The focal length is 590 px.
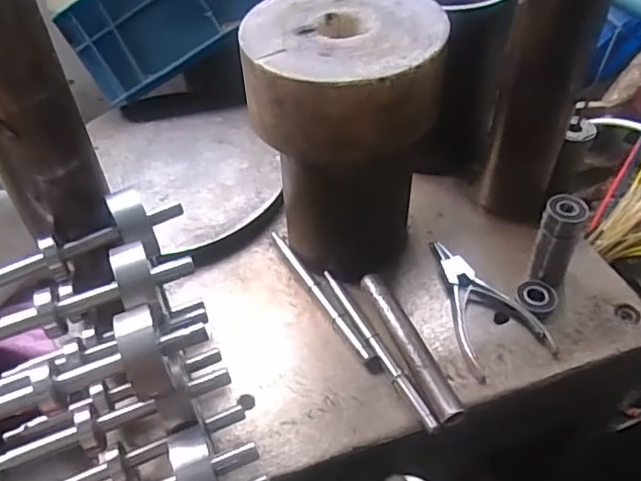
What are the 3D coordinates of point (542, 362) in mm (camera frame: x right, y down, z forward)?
(175, 96, 479)

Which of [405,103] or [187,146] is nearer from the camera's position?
[405,103]

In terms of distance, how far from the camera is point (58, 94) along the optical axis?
35.5 centimetres

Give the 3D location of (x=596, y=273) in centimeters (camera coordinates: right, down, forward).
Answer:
(24.3, 2.9, 53.5)

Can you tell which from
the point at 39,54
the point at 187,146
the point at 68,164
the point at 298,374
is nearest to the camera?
the point at 39,54

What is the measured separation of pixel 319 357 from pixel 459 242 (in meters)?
0.183

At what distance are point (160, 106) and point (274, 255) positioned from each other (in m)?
0.451

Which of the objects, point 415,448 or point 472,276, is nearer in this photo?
point 472,276

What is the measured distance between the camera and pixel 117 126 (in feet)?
2.176

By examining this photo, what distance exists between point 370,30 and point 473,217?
0.826ft

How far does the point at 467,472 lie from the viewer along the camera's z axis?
76.6 cm

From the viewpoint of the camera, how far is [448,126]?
59.8 cm

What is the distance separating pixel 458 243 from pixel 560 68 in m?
0.177

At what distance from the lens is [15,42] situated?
1.026 ft

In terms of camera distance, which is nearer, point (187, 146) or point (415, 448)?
point (187, 146)

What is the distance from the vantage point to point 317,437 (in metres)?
0.442

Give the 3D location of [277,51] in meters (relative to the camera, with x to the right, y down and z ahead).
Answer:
(-0.030, -0.129, 0.398)

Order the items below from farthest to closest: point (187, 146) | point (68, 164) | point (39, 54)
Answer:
point (187, 146) > point (68, 164) > point (39, 54)

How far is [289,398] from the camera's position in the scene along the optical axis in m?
0.466

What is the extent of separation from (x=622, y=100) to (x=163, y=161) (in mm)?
540

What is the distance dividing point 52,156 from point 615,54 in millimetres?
700

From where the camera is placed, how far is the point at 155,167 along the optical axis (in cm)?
62.1

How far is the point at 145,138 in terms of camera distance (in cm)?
65.0
